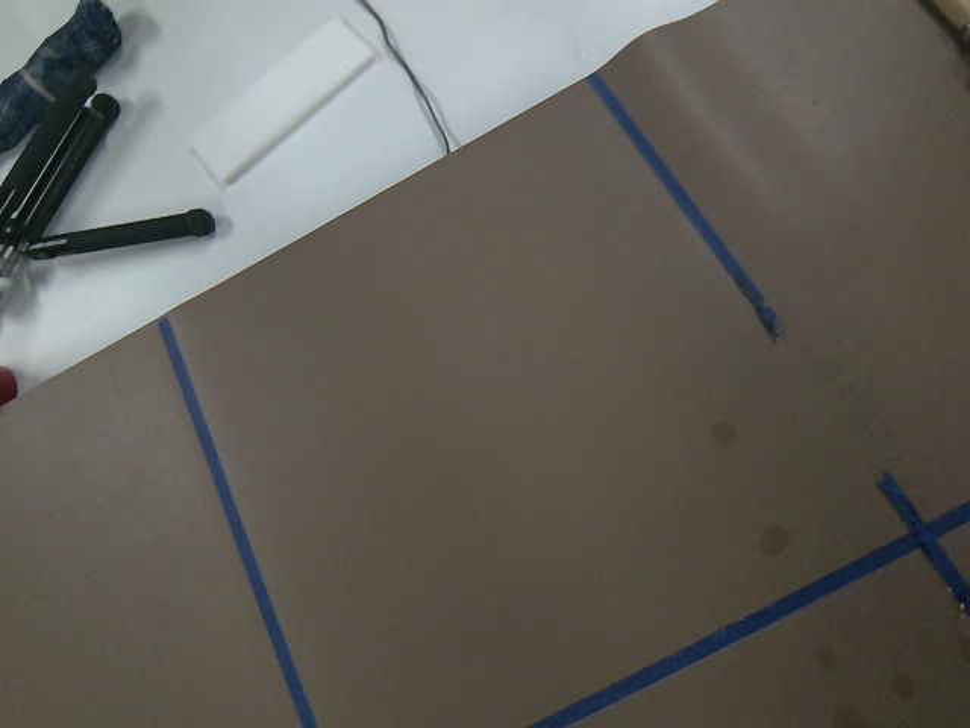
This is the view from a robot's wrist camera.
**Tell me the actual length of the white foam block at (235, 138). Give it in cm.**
approx. 20.8 cm

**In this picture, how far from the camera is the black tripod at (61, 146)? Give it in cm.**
approx. 73.1 cm

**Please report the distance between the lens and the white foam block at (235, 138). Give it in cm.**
approx. 72.9 cm

